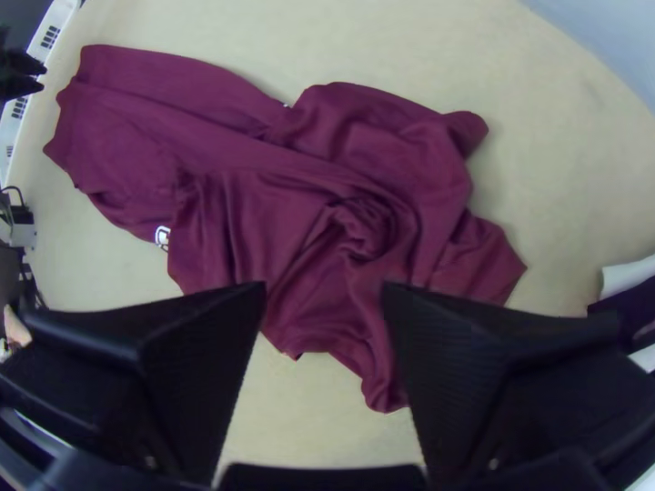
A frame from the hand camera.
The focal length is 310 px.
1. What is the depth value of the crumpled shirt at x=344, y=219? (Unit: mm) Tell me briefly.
Estimated at 216 mm.
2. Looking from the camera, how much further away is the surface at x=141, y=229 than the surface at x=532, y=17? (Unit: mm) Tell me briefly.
About 105 mm.
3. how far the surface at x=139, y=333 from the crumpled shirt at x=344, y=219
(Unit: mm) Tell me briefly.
roughly 178 mm
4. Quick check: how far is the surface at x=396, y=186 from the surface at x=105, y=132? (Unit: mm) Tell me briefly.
~358 mm
